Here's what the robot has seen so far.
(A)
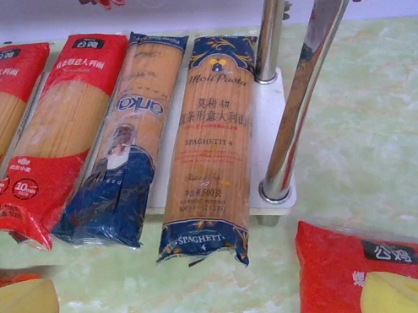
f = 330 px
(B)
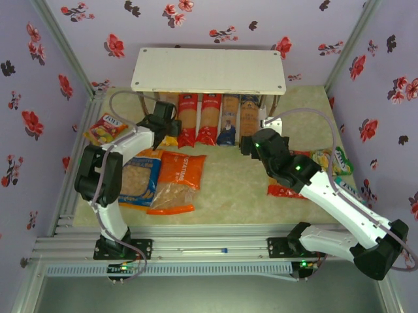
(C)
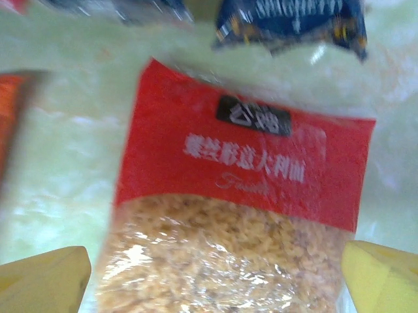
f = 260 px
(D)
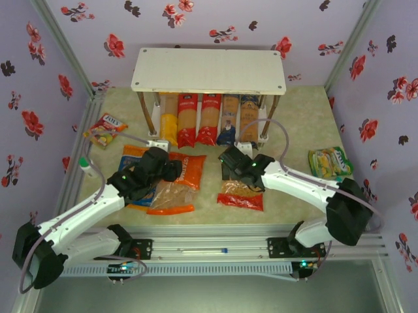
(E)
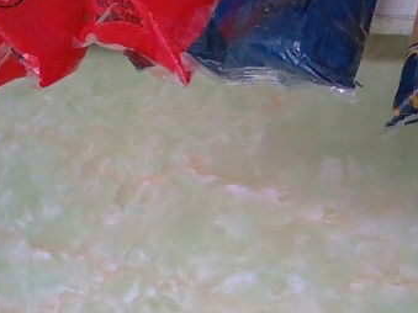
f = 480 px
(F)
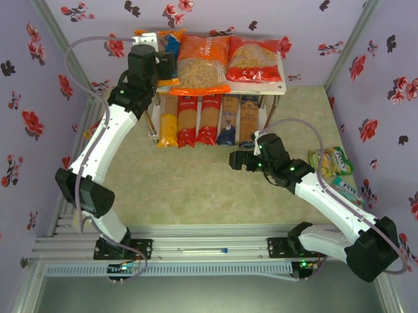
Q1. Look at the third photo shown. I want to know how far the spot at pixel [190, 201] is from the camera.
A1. 15.2 cm.

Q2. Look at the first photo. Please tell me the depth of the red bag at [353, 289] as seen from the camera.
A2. 28.4 cm.

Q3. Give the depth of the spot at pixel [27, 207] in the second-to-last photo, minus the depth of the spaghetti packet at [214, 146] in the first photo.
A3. 5.5 cm.

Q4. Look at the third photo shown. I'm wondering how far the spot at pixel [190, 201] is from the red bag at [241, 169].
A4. 3.6 cm.

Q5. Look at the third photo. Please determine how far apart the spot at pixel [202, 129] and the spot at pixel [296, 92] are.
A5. 9.9 cm.

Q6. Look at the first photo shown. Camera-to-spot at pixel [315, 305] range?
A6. 28.5 cm.

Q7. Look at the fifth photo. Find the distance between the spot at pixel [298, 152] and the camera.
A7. 27.9 cm.

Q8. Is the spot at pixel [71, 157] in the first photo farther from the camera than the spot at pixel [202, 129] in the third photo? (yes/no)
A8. Yes.

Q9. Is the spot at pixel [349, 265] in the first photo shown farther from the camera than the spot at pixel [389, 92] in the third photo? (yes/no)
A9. Yes.

